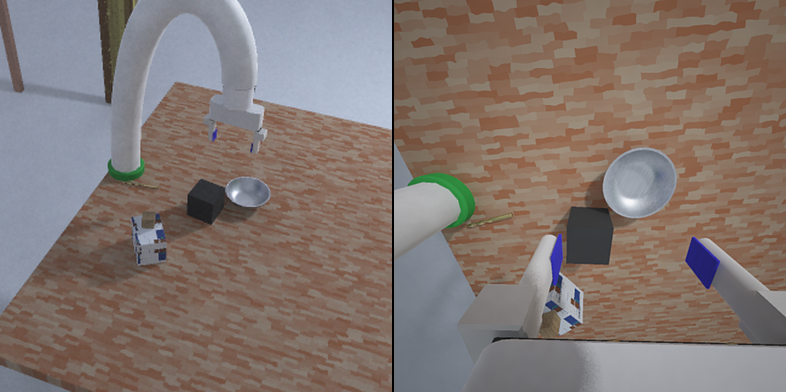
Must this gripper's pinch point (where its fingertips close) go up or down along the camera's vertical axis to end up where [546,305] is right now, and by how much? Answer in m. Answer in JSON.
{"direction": "down", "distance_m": 0.148}

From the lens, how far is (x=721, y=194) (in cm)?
25.7

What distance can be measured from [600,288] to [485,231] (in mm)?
259

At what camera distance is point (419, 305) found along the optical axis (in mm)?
1371

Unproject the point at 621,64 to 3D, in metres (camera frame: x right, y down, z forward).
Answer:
(0.039, -0.165, 0.191)

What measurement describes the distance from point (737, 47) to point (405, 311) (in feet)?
8.383

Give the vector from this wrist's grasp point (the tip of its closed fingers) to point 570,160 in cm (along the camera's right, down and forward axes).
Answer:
(-5.4, -9.1, 12.6)

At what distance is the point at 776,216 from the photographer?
0.274m

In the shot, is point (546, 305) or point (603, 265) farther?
point (603, 265)

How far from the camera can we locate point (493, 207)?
261 millimetres

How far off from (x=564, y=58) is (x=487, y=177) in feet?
0.655

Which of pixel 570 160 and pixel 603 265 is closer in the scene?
pixel 570 160

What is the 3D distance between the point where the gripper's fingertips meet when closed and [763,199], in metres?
0.316

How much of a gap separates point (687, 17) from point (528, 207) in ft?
1.068

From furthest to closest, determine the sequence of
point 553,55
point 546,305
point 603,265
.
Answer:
1. point 603,265
2. point 546,305
3. point 553,55

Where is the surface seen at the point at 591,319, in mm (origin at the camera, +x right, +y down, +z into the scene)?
(4, 302, 372)

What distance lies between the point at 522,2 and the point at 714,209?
391mm

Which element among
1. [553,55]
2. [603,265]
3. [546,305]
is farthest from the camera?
[603,265]

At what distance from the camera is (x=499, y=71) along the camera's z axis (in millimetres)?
192

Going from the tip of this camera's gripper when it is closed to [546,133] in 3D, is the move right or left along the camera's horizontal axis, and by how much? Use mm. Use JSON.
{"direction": "left", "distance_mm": 86}

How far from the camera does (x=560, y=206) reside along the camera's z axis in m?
0.261

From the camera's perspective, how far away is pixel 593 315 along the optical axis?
367 millimetres

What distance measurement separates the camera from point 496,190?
0.249m

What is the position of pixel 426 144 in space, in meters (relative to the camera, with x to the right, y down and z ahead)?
(-0.238, -0.075, 0.222)

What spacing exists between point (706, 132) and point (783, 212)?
218 mm

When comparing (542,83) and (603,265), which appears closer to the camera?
(542,83)

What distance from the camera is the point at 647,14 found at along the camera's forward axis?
0.573 ft
